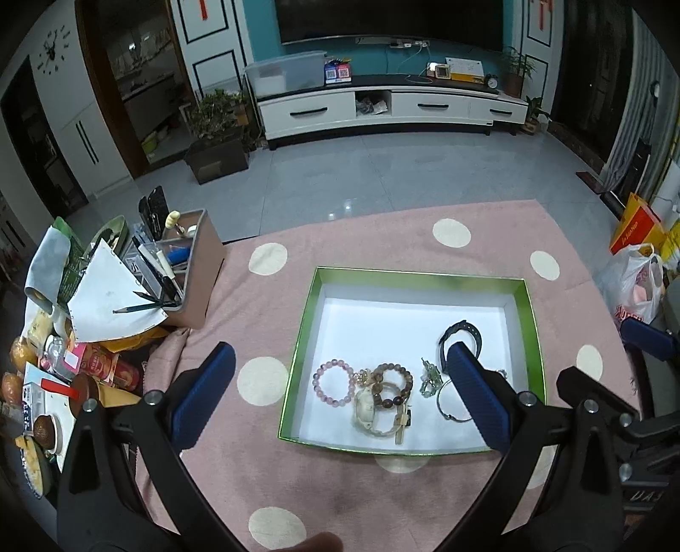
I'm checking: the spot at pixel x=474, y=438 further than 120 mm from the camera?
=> Yes.
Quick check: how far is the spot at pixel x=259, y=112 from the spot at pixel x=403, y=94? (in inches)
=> 37.0
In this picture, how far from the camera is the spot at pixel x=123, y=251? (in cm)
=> 34.5
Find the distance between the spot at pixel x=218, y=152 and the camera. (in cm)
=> 135.5
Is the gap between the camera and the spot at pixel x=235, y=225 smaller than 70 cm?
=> No.
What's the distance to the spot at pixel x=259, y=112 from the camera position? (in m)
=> 1.428
